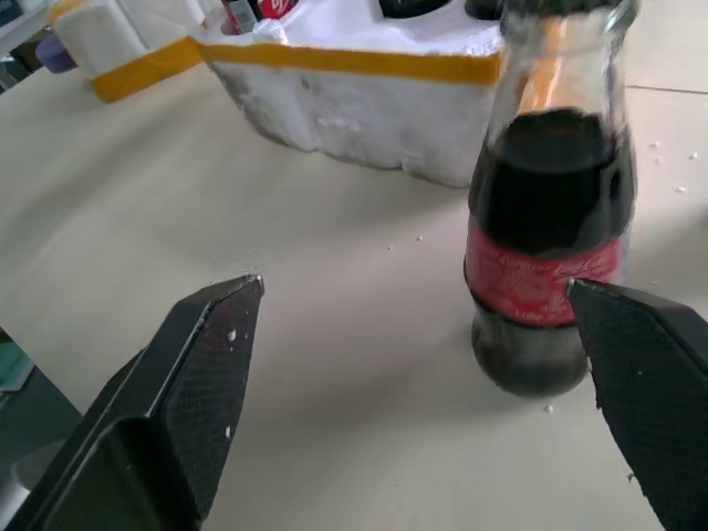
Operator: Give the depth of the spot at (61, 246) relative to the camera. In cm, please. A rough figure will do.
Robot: 38 centimetres
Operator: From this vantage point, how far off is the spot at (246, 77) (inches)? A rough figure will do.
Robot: 12 inches
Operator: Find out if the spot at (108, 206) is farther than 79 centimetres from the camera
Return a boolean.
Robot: False
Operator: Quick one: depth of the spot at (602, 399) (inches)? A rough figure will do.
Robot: 3 inches
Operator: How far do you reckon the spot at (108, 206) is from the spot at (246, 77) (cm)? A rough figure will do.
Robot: 18 centimetres
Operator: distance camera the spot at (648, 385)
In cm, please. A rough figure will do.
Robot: 7 centimetres
